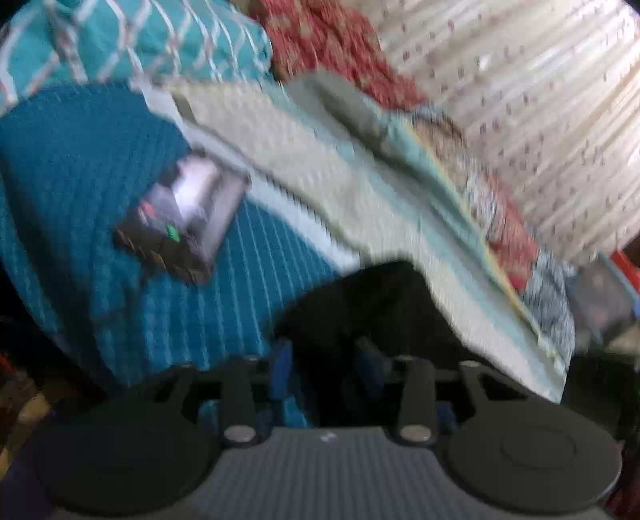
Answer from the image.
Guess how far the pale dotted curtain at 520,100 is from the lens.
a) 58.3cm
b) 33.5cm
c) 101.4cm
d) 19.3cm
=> c
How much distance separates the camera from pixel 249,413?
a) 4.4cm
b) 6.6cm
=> b
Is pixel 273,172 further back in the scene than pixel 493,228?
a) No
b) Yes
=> a
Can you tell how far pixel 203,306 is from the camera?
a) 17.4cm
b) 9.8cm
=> a
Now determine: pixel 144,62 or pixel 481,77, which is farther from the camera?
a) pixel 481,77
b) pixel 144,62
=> a
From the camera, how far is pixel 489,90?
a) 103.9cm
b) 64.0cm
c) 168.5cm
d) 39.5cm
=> a
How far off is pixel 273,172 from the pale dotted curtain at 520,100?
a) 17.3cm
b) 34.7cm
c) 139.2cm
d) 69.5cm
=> c
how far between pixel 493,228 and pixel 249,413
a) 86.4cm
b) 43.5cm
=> a
